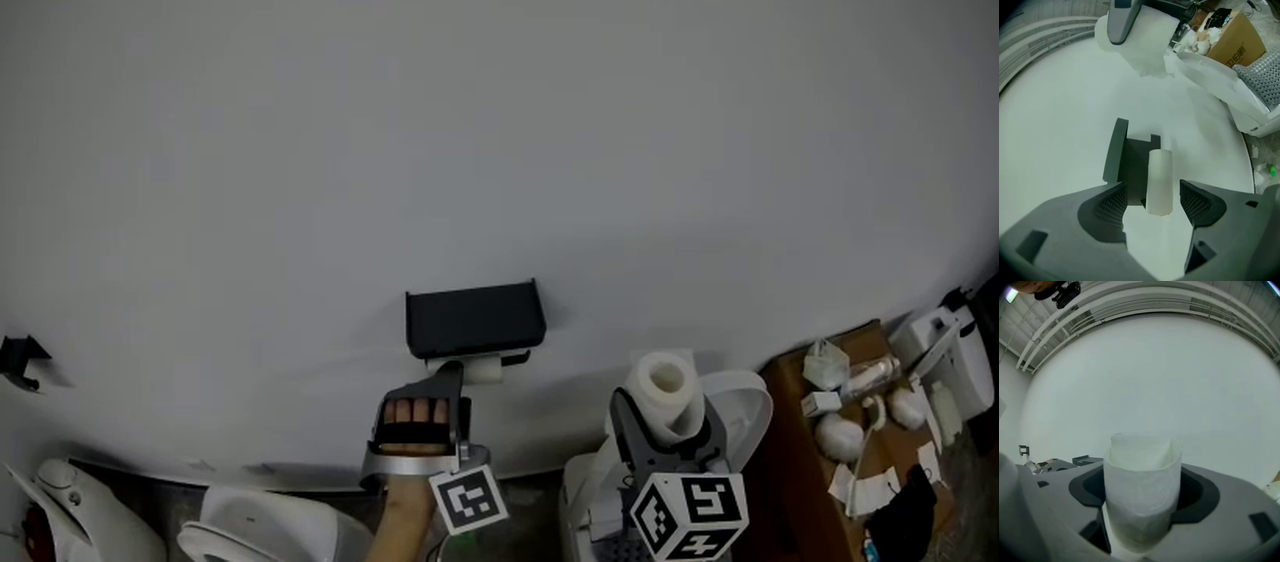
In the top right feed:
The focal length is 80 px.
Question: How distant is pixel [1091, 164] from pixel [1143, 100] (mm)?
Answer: 264 millimetres.

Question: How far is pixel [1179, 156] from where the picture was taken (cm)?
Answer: 22.7 centimetres.

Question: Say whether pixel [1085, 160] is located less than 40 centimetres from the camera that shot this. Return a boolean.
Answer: True

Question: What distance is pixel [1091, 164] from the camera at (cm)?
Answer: 18.8 centimetres.

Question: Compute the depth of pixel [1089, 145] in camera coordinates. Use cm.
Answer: 20.5 centimetres.

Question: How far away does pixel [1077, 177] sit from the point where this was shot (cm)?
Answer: 17.2 centimetres.

